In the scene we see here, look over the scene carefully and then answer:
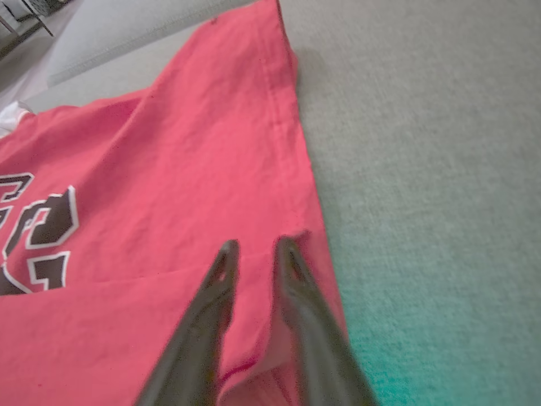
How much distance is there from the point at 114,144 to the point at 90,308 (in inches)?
3.88

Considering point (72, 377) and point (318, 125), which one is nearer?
point (72, 377)

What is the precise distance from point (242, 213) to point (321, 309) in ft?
0.255

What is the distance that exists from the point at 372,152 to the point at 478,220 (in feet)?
0.185

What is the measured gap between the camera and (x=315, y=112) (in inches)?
6.80

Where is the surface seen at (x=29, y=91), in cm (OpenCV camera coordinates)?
(-134.0, -62.8, 147.8)

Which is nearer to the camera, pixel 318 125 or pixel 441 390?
pixel 441 390

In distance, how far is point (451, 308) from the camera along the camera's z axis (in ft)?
0.348

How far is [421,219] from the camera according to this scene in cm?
12.5

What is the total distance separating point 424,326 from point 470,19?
7.85 inches

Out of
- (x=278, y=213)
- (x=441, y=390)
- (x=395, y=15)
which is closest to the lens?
(x=441, y=390)

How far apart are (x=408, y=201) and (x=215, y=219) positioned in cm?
9.3

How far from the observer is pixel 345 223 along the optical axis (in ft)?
0.432

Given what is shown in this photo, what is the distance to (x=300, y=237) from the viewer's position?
0.398 ft

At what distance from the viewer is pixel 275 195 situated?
0.138m

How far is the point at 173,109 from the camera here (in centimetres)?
18.2

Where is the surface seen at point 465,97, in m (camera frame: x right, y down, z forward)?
(0.103, -0.055, 0.154)

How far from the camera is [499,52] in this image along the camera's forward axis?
16.7 centimetres

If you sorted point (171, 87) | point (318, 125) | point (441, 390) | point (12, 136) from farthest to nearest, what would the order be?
point (12, 136) > point (171, 87) > point (318, 125) > point (441, 390)

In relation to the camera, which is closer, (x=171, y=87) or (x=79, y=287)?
(x=79, y=287)

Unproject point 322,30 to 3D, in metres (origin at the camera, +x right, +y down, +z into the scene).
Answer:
(0.039, -0.131, 0.222)

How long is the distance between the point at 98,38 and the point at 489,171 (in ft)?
2.003

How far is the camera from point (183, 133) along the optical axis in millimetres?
175
